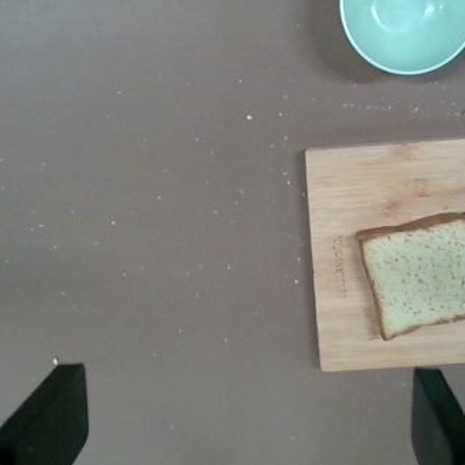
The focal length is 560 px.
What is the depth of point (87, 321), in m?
0.59
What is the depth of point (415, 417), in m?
0.14
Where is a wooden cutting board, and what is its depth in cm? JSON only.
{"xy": [375, 185], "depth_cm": 54.5}
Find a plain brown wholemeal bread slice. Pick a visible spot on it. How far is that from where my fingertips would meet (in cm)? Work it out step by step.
Where the fingertips would meet: at (254, 381), depth: about 16.4 cm
Plain brown wholemeal bread slice: at (438, 269), depth: about 54.5 cm
Ahead = object depth - fingertip depth = 54.5 - 16.4 = 38.1 cm
Right of the fingertips: about 15.6 cm
Down from the fingertips: about 2.9 cm
Total distance = sqrt(ahead^2 + right^2 + down^2) = sqrt(38.1^2 + 15.6^2 + 2.9^2) = 41.3 cm
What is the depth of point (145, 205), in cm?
56.2
